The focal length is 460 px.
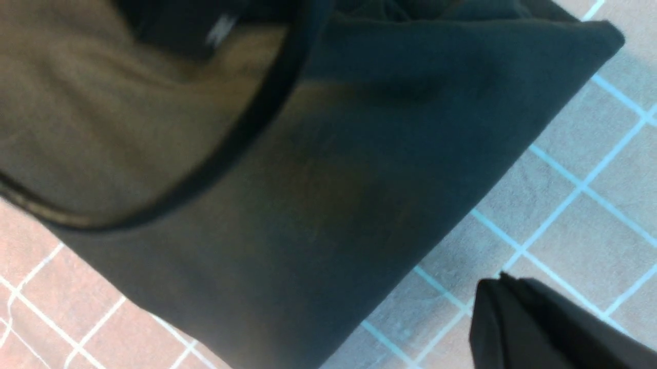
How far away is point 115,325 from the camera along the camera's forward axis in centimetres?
26.6

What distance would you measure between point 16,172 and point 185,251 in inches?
3.97

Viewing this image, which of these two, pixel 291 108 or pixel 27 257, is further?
pixel 27 257

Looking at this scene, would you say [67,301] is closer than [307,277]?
No

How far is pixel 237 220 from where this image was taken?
0.224 metres

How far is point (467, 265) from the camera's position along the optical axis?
0.225 metres

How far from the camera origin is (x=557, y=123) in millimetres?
212

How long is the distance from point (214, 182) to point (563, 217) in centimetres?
16.4

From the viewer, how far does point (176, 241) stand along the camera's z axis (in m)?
0.233

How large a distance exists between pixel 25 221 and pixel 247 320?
14.9 centimetres

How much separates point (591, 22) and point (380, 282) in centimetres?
14.8

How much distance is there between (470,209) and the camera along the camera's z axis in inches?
8.40

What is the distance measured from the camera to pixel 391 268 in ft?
0.720

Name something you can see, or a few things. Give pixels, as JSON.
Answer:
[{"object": "single dark wedge", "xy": [513, 318]}]

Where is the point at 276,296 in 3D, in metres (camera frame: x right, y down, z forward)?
(-0.030, 0.051, 0.228)

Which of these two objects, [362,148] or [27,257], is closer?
[362,148]

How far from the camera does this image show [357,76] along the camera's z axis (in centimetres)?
20.4

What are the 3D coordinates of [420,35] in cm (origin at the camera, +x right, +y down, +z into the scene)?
(3.4, -6.6, 19.6)
